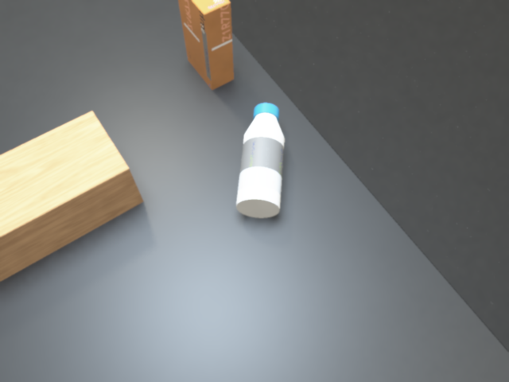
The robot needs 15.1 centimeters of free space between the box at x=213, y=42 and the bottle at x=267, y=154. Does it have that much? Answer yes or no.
No

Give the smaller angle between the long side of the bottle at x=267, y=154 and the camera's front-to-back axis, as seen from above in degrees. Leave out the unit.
4

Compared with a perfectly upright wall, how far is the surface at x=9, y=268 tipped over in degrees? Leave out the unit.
0

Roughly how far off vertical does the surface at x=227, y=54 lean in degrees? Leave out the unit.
0

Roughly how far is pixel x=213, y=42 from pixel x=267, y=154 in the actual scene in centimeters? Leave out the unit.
14.8

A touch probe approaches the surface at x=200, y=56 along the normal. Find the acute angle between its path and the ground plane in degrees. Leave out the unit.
0

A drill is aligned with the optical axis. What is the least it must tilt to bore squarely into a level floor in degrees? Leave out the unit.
28

